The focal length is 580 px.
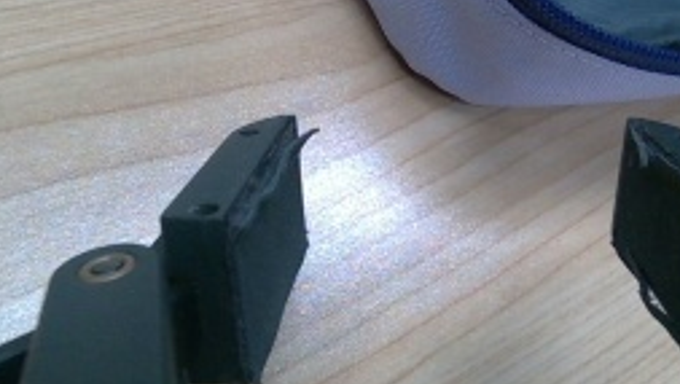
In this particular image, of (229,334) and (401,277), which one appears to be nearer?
(229,334)

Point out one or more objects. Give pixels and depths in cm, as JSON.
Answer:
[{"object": "pale wood-grain bench", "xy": [57, 9], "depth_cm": 13.0}]

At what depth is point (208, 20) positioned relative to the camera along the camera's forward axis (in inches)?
5.38

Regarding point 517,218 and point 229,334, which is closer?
point 229,334

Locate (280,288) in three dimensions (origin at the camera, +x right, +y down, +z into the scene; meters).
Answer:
(-0.008, 0.014, 0.090)

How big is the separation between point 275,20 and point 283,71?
1.5cm

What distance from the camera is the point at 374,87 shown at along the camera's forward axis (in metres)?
0.14

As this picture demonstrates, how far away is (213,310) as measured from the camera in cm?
7.5

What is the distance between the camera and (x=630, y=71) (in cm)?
11.4

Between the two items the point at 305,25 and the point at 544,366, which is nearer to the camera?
the point at 544,366

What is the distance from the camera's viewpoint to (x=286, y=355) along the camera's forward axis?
110 millimetres

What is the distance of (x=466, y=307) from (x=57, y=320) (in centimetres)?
7.9

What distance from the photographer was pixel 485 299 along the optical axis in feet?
0.40

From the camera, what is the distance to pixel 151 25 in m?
0.13

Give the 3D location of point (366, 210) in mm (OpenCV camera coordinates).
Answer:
(6, 4, 125)

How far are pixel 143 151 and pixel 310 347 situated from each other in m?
0.05

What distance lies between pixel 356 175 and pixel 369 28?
0.04 meters

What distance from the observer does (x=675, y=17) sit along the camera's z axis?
163 mm
